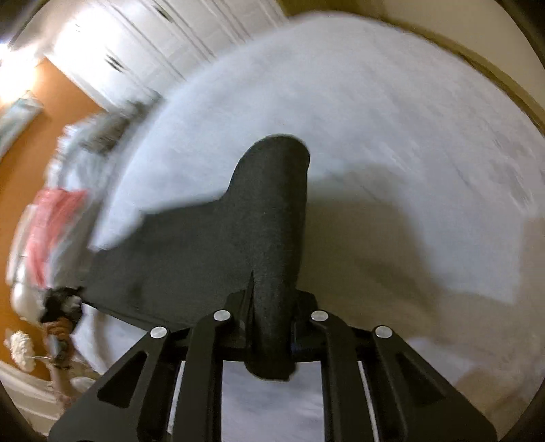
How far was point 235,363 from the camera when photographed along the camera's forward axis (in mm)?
175

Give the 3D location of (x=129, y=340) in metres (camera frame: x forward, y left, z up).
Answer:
(0.259, 0.251, -0.212)

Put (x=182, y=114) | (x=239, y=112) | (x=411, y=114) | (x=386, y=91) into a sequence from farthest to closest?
(x=182, y=114)
(x=239, y=112)
(x=386, y=91)
(x=411, y=114)

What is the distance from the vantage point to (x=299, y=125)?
0.940ft

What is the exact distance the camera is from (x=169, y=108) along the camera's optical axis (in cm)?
82.8

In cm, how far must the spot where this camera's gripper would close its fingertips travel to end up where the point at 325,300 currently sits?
6.2

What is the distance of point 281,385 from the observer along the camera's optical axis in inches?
5.77

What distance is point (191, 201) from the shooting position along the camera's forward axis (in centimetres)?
32.9

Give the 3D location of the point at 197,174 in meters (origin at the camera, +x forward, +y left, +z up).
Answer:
(0.360, 0.137, 0.084)

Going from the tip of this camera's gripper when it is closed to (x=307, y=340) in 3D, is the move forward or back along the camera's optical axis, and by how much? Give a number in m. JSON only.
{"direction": "back", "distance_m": 0.063}

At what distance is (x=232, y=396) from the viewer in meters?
0.16

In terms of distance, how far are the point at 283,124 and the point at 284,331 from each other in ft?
0.98

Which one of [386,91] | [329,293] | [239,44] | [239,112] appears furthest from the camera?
[239,44]

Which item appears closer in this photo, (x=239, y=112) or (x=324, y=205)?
(x=324, y=205)

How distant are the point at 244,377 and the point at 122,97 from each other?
2.95 meters

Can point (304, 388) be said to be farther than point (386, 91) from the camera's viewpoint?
No

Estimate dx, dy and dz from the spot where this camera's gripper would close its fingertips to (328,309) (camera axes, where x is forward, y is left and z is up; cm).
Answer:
(2.7, -4.5, -3.7)

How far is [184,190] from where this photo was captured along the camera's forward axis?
356 millimetres

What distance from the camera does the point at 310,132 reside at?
0.875 feet

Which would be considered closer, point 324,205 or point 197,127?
point 324,205

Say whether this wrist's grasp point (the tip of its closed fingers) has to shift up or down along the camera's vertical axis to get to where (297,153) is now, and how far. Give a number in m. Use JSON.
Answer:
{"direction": "up", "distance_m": 0.082}

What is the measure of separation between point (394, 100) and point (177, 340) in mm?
343

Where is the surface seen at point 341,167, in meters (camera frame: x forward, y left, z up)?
(0.215, -0.075, 0.058)

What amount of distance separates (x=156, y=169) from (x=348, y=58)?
55.8 cm

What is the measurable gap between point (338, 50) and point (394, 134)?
37.1cm

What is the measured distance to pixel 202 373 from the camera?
0.05m

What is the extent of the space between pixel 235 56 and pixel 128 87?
1942 millimetres
